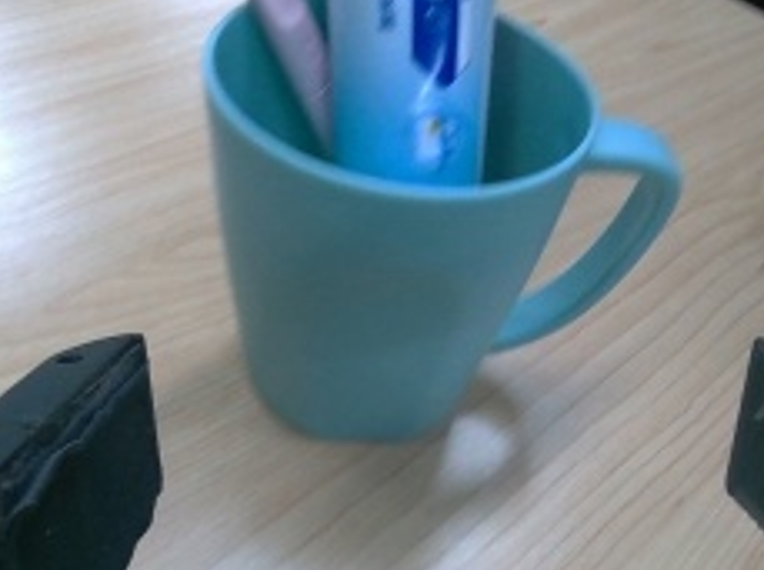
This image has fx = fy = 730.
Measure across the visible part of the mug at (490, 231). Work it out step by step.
Physical size ~ 11.2 cm
Endpoints: (222, 221), (655, 238)
Size in the image = sqrt((655 - 222)**2 + (238 - 221)**2) = 433 px
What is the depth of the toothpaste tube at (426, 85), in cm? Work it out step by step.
Physical size ~ 3.4 cm
Endpoints: (335, 85), (485, 85)
Size in the image = 485 - 335 = 150 px
Depth = focal length * physical size / size in the image = 730 * 3.4 / 150 = 16.5 cm
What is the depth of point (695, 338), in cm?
27.0
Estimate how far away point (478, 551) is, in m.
0.203
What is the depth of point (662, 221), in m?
0.187
